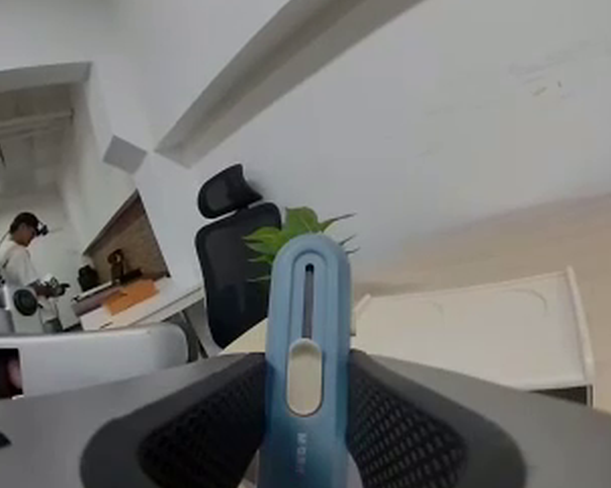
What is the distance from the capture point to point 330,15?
768 mm

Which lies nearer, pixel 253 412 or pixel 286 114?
pixel 253 412

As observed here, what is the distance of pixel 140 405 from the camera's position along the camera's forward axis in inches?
2.76

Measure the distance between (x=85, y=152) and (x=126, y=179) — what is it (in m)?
1.35

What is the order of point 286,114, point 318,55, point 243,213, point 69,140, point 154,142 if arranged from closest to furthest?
1. point 318,55
2. point 286,114
3. point 243,213
4. point 154,142
5. point 69,140

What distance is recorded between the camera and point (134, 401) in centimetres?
7.2

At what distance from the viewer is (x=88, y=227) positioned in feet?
13.41

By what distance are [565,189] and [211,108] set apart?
135.0 cm

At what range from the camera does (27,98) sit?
8.040 ft

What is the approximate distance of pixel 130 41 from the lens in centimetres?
133.4

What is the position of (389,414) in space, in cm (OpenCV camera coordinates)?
(2.4, 5.1, 8.5)

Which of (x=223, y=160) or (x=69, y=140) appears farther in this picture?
(x=69, y=140)

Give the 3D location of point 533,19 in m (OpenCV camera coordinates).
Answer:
(0.522, -0.481, 0.472)

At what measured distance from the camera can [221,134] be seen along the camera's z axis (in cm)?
132.5

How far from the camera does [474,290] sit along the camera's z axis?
319 mm

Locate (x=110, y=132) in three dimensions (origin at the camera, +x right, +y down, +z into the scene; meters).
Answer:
(-1.090, -0.585, 1.434)

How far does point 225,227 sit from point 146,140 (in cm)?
74.8

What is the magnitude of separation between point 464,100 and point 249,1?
2.347 feet

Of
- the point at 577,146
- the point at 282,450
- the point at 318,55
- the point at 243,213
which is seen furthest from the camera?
the point at 243,213

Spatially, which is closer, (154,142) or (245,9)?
(245,9)

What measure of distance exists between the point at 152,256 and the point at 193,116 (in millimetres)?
1910

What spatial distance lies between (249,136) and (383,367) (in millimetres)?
1239

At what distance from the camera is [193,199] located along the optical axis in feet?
5.57
